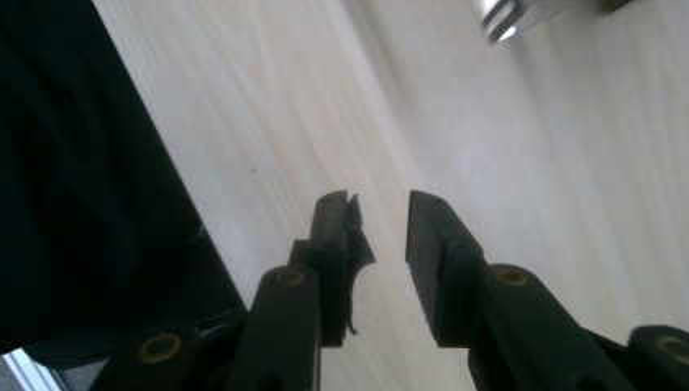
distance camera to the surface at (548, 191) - 7.5 inches
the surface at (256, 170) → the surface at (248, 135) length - 0.7 inches
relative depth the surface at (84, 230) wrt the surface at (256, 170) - 3.7 inches
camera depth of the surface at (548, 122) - 7.3 inches
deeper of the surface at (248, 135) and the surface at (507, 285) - the surface at (248, 135)
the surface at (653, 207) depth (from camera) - 7.5 inches
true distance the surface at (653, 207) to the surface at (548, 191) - 2.3 inches
